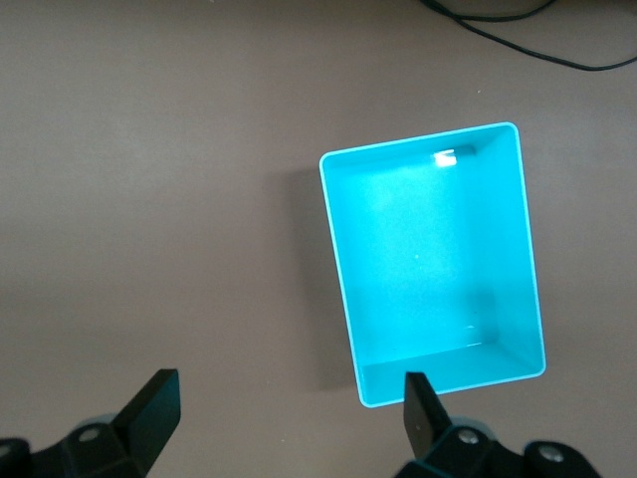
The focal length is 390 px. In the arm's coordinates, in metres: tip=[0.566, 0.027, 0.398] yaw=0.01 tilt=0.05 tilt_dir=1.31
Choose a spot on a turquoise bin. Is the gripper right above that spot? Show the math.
Turquoise bin: pixel (428, 211)
Going straight down, the gripper lands at: (306, 264)
Error right in the picture ≈ 0.177 m
Error up in the picture ≈ 0.074 m
Picture right, in the arm's axes = (cos(yaw), sin(yaw)) = (cos(0.01), sin(0.01)) = (1.000, 0.010)
Picture up, in the arm's axes = (-sin(yaw), cos(yaw)) = (-0.010, 1.000)
Move = error right × picture right + error up × picture up = 0.177 × (1.000, 0.010) + 0.074 × (-0.010, 1.000) = (0.176, 0.076) m
Target = tip + move = (0.566, 0.027) + (0.176, 0.076) = (0.742, 0.103) m
Length of the move = √(0.176² + 0.076²) = 0.192 m
Lined up (within 0.02 m)? 0.192 ≥ 0.02, so no
